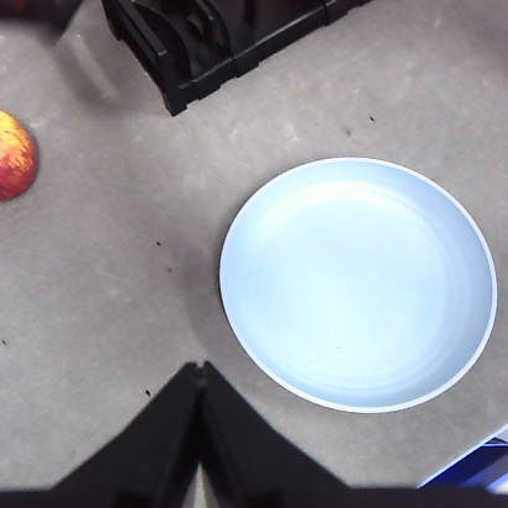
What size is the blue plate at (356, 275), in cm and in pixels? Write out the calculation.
Actual size ≈ 19.9 cm
Edge pixels: (221, 284), (496, 284)
Apparent size = 496 − 221 = 275 px
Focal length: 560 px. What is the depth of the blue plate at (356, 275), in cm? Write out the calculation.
Distance from the camera = focal length × actual size / apparent size = 560 × 19.9 / 275 = 40.5 cm
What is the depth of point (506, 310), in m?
0.422
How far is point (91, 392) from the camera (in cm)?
42.8
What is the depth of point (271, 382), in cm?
41.9
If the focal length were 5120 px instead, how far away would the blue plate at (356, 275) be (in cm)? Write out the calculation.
Distance from the camera = focal length × actual size / apparent size = 5120 × 19.9 / 275 = 370.5 cm
